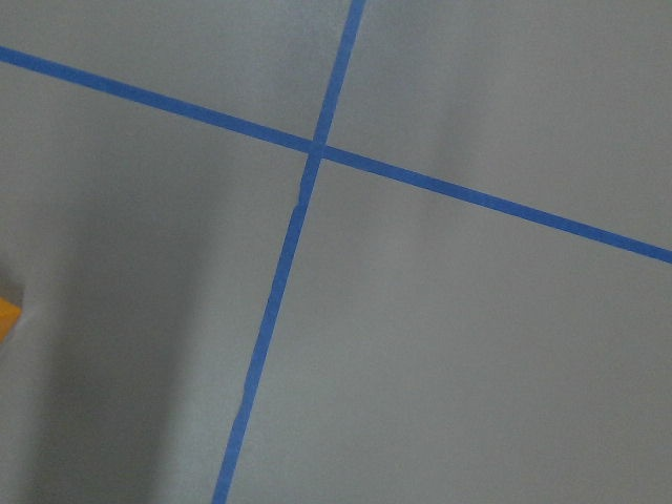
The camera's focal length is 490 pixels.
Work out how far the point at (180, 144) is from the camera's viewpoint.
(a) 195 millimeters (b) 110 millimeters (c) 347 millimeters (d) 62 millimeters
Answer: c
How much distance separates the camera from the point at (123, 225)?
(a) 1424 millimeters (b) 2902 millimeters (c) 343 millimeters (d) 698 millimeters
Answer: c
What's the depth of the point at (121, 365) in this frame?
(a) 344 millimeters (b) 138 millimeters (c) 218 millimeters (d) 88 millimeters
Answer: a
i need the depth for the point at (111, 380)
(a) 492 millimeters (b) 240 millimeters (c) 344 millimeters (d) 705 millimeters
Answer: c
